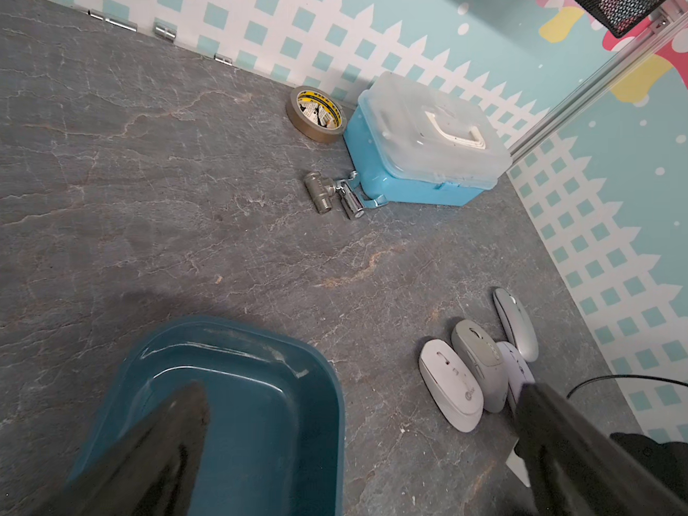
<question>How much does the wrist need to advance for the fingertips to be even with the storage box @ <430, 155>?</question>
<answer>around 0.414 m</answer>
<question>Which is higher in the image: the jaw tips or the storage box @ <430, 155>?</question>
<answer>the storage box @ <430, 155></answer>
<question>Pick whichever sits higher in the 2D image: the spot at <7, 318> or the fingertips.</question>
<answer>the spot at <7, 318></answer>
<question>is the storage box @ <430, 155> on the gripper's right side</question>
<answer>yes</answer>
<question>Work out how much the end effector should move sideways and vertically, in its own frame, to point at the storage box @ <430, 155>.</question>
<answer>0.105 m to the right / 0.075 m down</answer>
